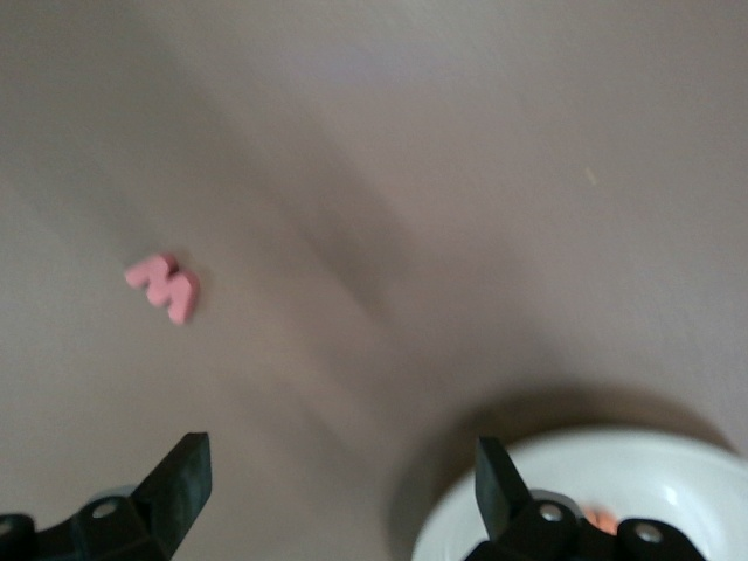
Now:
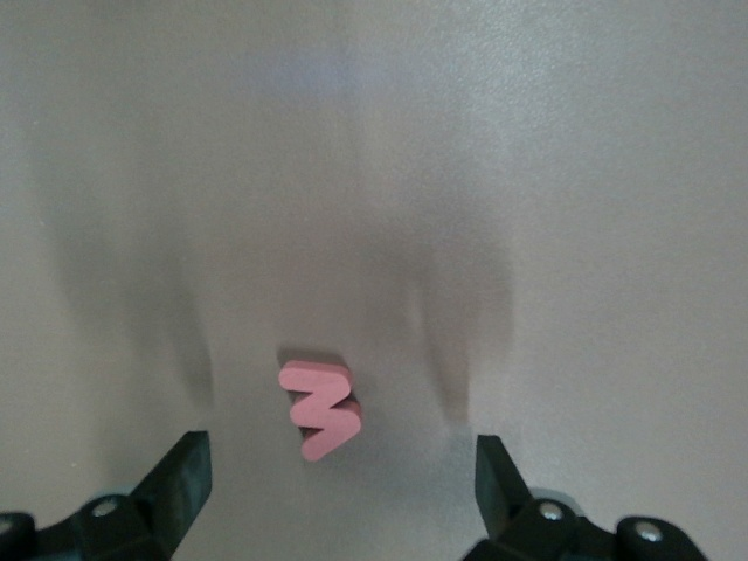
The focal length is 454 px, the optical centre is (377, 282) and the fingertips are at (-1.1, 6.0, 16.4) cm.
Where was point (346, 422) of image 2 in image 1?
[182, 286]
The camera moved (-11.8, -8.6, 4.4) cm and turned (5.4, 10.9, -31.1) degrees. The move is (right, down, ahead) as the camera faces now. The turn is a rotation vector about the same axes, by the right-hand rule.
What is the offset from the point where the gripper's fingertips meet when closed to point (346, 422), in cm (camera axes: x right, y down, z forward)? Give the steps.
Same point in image 1: (182, 286)
Lens distortion: small
Corrected for the turn = (182, 286) rotated by (-5.4, -10.9, 31.1) degrees = (93, 193)
Shift in x = 93 - 346 = -253 px
Pixels from centre = 93 - 377 = -284 px
Depth = (focal length * move right - pixels from centre * move ahead) / shift = (454 * (-11.8) - (-284) * 4.4) / (-253) = (-5357.2 - (-1249.6)) / (-253) = -4107.6 / (-253) = 16.2 cm
Right of the camera = (x - centre x) * depth / focal length = (346 - 377) * 16.2 / 454 = -1.1 cm
Down from the camera = (y - centre y) * depth / focal length = (422 - 282) * 16.2 / 454 = 5.0 cm
From the fingertips = (right, down, depth) - fingertips = (-1.1, 5.0, 16.2) - (-1.1, 6.0, 16.4) = (0.0, -1.0, -0.2) cm
If I closed now, would that point be between the fingertips? yes
